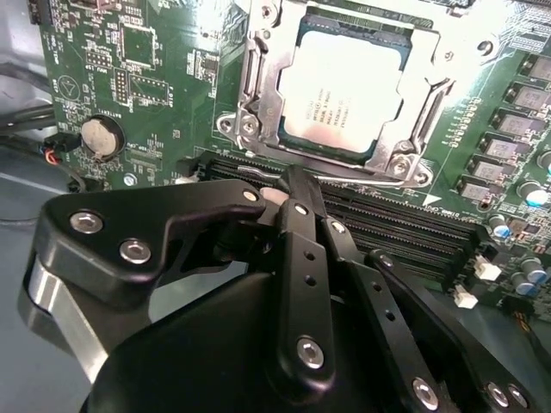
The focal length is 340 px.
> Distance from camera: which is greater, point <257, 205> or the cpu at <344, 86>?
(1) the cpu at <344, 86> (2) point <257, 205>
1
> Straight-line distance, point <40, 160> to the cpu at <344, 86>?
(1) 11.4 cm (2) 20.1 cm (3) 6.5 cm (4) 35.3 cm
2
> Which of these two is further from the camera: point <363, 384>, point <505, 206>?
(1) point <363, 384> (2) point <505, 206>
2
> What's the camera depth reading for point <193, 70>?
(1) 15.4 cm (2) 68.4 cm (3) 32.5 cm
1
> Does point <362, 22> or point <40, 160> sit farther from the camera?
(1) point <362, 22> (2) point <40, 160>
2
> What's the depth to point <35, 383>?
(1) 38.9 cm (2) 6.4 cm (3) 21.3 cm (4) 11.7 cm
4
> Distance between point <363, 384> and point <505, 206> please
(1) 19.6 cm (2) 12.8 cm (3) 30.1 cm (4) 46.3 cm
2
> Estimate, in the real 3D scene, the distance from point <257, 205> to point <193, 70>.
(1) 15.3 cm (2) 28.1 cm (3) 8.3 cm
3
